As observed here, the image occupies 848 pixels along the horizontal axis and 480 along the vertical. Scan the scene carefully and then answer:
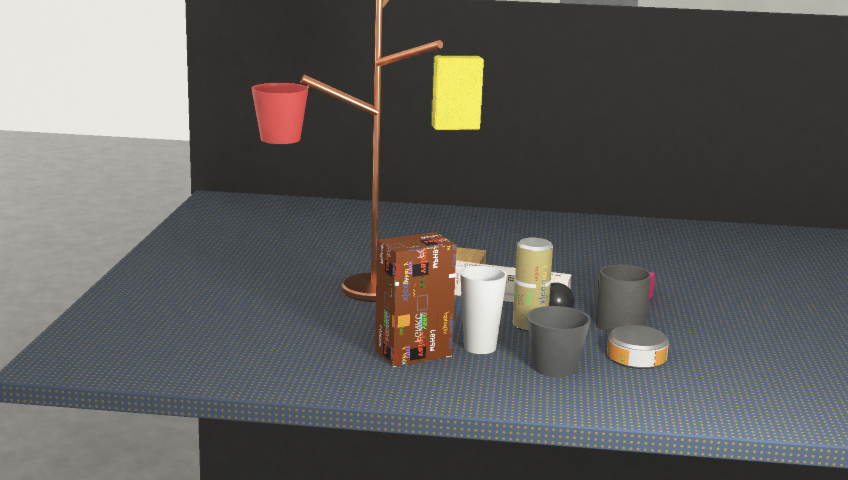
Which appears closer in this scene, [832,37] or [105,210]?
[832,37]

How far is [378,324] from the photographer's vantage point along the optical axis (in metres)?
1.661

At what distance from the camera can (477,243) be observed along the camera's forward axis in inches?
85.30

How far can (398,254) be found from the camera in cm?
158.3

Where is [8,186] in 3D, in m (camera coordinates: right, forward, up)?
(-1.953, 5.554, 0.251)

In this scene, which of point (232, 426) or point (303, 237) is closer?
point (303, 237)

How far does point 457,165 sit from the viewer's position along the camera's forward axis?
2369mm

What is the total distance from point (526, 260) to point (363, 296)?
0.284 meters

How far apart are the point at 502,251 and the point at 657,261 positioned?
0.276m

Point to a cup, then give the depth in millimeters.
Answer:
(482,307), 1657 millimeters

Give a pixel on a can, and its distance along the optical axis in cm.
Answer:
(531, 278), 174.1 cm

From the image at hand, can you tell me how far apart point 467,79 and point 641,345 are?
44.9 cm

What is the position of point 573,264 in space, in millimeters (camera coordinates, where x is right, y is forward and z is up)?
(262, 2071, -43)

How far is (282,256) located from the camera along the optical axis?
81.24 inches

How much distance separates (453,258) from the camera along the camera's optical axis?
162.6cm

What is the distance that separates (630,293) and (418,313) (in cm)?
33.7

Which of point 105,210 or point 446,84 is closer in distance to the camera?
point 446,84

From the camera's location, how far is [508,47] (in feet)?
7.500

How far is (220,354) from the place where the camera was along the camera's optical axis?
1656 millimetres
